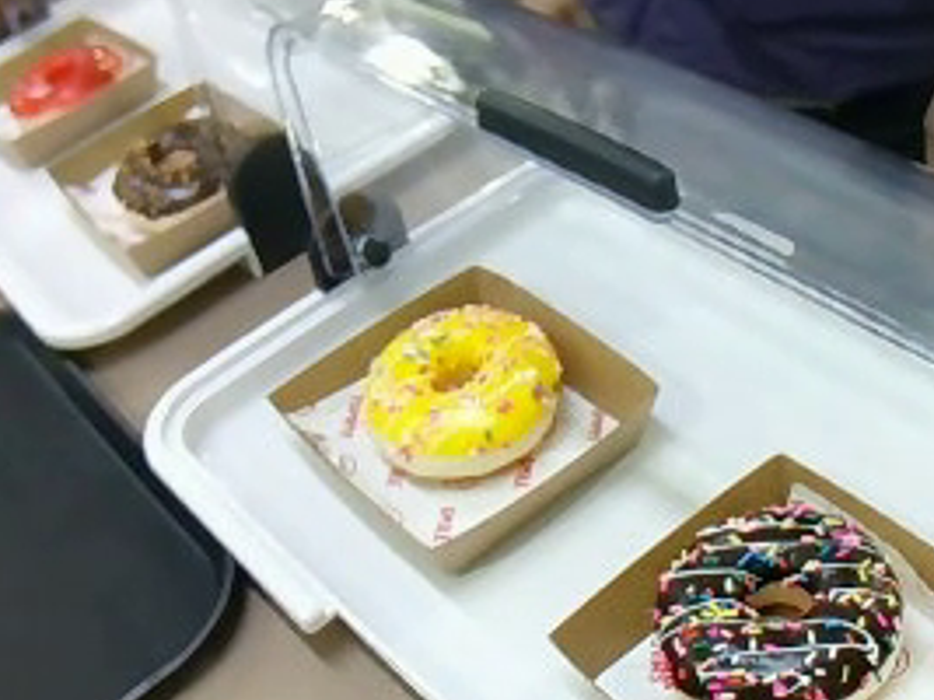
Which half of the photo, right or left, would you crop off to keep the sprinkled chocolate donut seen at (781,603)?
Left.
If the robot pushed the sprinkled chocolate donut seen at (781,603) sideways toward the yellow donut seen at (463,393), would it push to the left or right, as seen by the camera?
Left.
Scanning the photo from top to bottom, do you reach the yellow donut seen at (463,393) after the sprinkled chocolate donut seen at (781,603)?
No.
